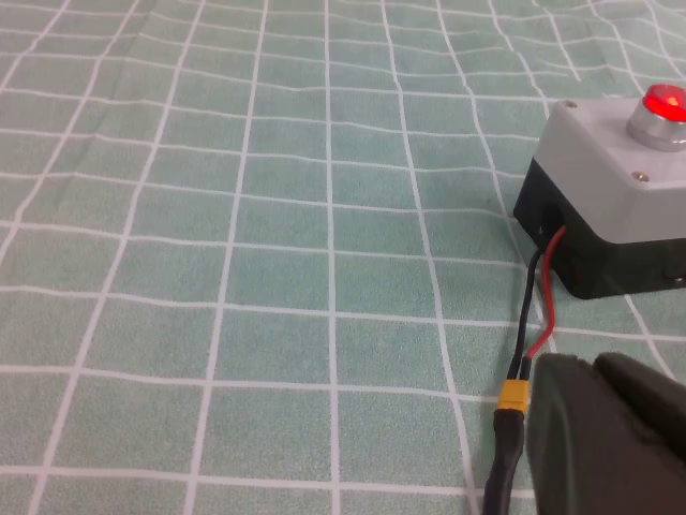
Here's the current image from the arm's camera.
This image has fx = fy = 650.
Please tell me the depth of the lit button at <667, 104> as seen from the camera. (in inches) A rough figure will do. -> 11 inches
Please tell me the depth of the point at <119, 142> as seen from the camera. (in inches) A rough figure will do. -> 14 inches
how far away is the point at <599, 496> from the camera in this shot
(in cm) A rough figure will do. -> 7 centimeters
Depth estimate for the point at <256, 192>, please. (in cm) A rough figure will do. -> 35 centimeters
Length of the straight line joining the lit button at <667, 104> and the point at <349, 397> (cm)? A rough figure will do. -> 19 centimeters
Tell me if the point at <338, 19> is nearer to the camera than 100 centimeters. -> yep
